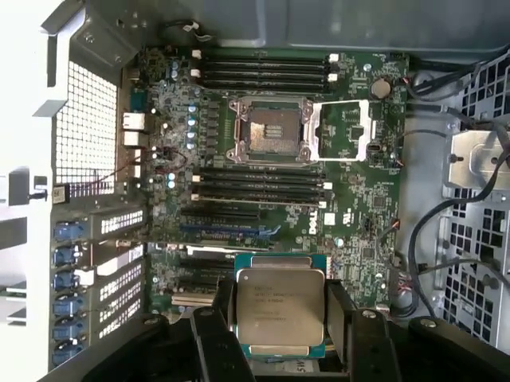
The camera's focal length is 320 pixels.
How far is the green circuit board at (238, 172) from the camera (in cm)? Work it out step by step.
Real size ~ 28.6 cm
Edge pixels: (146, 167), (399, 181)
Size in pixels = sqrt((399 - 146)**2 + (181 - 167)**2) = 253 px
Depth = focal length * real size / size in pixels = 320 * 28.6 / 253 = 36.2 cm
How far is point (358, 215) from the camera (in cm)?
35.5
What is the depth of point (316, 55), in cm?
34.5
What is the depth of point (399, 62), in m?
0.342
